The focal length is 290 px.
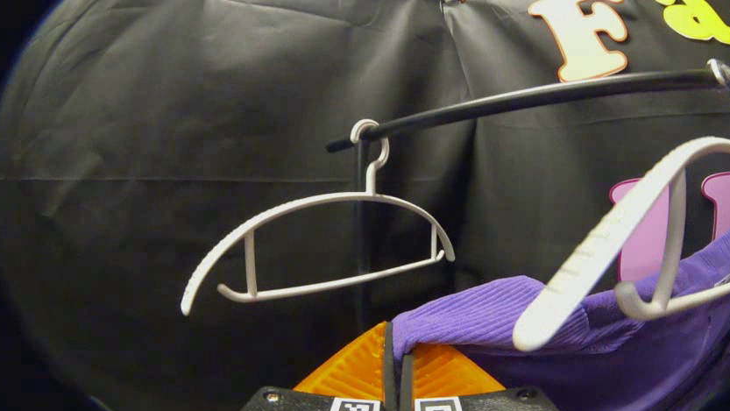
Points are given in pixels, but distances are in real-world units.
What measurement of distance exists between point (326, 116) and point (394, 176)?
0.163 m

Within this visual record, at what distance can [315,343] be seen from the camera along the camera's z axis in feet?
1.277

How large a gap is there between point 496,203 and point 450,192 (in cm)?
11.6

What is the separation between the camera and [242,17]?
340mm

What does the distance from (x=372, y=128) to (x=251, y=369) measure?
423 millimetres

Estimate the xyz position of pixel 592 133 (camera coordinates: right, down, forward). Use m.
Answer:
(0.445, -0.160, 0.401)

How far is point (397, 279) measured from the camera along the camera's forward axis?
1.566 feet

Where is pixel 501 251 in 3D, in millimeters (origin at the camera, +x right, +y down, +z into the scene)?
(285, 114, 532)

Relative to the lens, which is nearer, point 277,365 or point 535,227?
point 277,365

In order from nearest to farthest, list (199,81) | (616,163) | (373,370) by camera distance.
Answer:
(373,370)
(199,81)
(616,163)

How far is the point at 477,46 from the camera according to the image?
0.607 metres

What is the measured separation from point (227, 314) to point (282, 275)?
0.349 feet

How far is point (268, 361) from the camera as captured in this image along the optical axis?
351mm

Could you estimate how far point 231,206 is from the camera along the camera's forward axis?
13.11 inches

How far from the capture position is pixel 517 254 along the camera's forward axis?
1.659 ft

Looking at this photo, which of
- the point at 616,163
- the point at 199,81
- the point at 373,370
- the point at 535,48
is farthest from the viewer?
the point at 535,48

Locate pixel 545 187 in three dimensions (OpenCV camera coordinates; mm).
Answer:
(365, -41, 484)

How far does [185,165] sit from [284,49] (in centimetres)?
26.3

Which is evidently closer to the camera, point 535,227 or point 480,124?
point 535,227

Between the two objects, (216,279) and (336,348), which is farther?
(336,348)

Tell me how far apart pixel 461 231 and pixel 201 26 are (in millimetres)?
682

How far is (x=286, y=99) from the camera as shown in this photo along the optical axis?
38.2cm

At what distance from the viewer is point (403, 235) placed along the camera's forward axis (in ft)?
1.607
